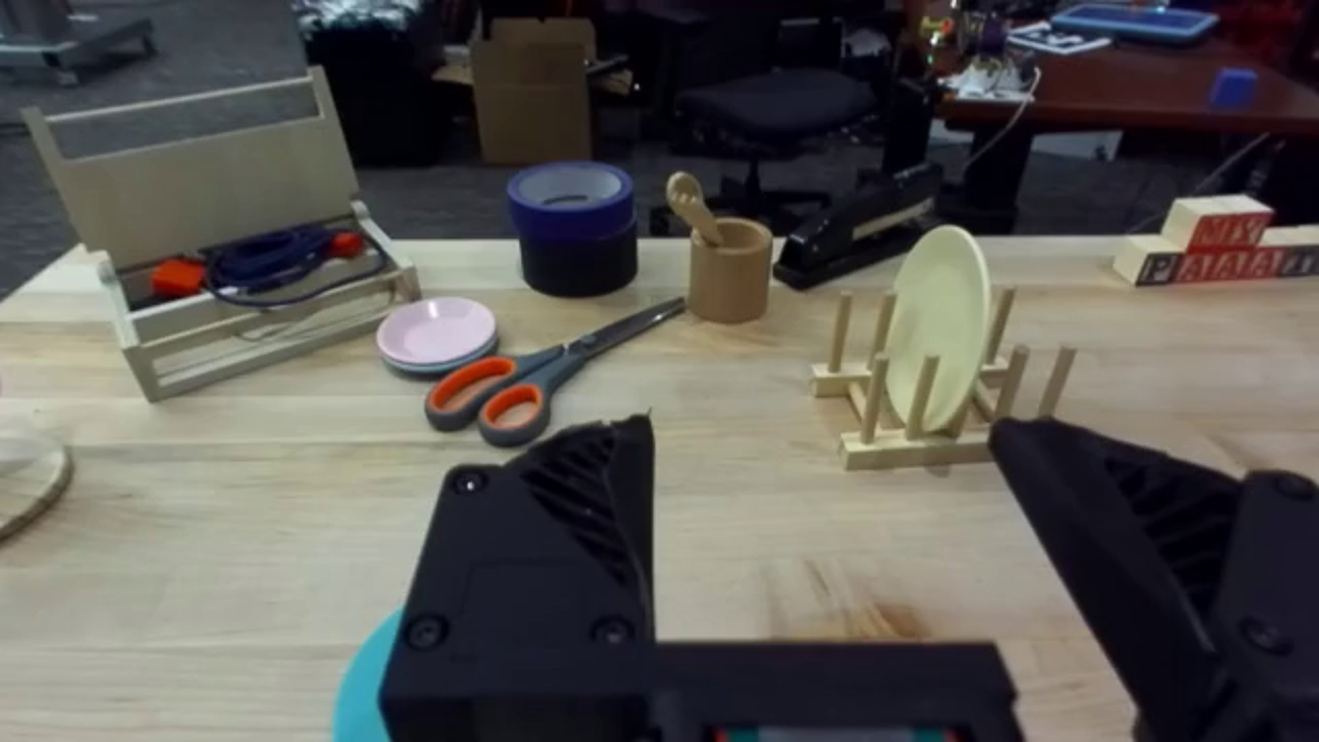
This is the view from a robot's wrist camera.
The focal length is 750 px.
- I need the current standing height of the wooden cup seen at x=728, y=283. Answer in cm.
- Its top is 6.0 cm up.
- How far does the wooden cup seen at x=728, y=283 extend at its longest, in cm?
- About 7.6 cm, I think.
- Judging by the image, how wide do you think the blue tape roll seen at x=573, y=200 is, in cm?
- My estimate is 9.1 cm.
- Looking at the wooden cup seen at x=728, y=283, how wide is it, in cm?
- Something like 5.4 cm.
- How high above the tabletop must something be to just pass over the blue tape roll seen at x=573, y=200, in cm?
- Its top is 7.6 cm up.
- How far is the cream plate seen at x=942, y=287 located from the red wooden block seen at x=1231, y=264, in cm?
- approx 34.6 cm
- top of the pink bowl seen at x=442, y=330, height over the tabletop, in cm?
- It reaches 1.7 cm.
